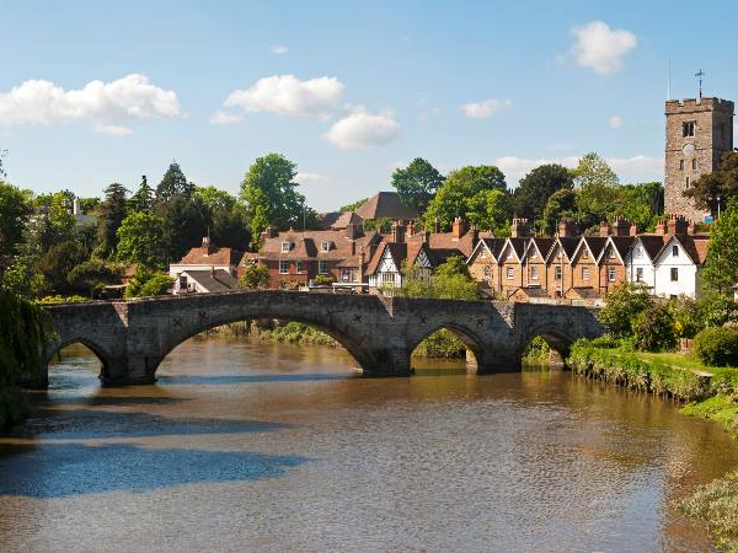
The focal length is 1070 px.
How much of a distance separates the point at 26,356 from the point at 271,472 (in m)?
10.1

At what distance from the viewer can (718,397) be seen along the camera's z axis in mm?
40210

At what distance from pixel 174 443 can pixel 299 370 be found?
779 inches

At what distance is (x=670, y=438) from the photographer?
35.8 meters

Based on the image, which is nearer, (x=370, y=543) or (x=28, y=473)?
(x=370, y=543)

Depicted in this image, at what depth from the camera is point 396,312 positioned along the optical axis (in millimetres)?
51548

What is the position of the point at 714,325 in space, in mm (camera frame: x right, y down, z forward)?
(16264, 2292, 50047)

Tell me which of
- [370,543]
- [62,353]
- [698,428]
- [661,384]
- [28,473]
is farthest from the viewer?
[62,353]

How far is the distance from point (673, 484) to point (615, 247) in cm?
3842

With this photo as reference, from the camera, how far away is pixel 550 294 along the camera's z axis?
70.6m

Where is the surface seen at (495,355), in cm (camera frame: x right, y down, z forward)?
(632, 398, 5356)

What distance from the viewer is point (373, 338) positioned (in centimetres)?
5137

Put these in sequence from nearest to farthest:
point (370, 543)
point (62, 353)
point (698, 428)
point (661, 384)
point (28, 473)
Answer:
point (370, 543) < point (28, 473) < point (698, 428) < point (661, 384) < point (62, 353)

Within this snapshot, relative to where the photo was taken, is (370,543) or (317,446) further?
(317,446)

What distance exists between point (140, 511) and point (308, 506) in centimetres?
413

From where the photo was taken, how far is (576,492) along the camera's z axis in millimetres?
28912

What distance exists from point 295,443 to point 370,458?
3504mm

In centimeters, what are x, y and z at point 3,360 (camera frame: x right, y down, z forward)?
(-1125, 259, 3342)

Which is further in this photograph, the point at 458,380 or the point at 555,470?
the point at 458,380

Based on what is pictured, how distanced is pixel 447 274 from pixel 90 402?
32.3 m

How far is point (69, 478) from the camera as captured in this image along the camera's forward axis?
3010 cm

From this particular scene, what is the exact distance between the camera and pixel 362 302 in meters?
51.0

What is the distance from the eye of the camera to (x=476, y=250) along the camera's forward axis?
77023 mm
